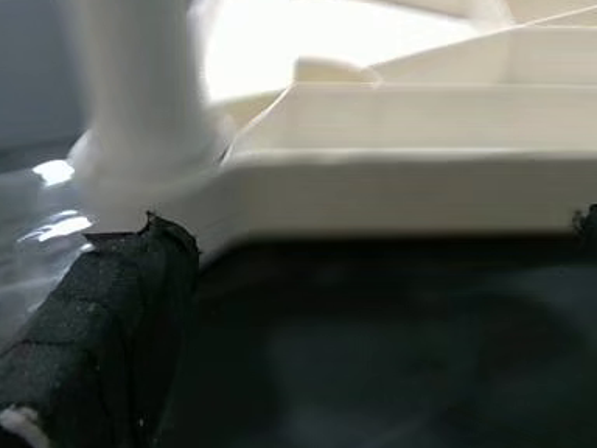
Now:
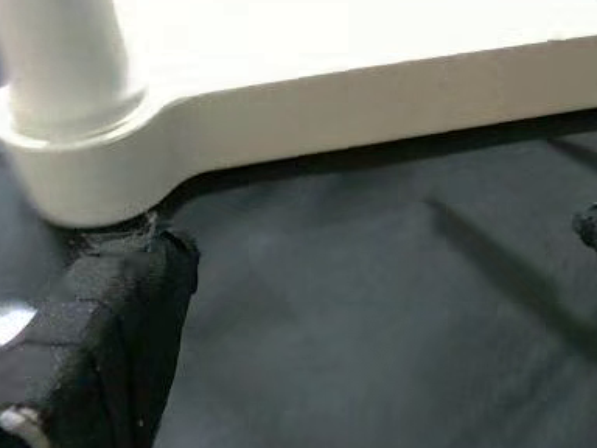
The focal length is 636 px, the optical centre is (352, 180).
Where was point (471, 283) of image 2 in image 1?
hidden
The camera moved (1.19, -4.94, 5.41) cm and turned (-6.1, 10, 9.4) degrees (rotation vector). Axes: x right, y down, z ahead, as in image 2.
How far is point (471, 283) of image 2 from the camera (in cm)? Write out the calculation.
Same point in image 1: hidden, so can't triangulate
Estimated depth ≈ 20.3 cm
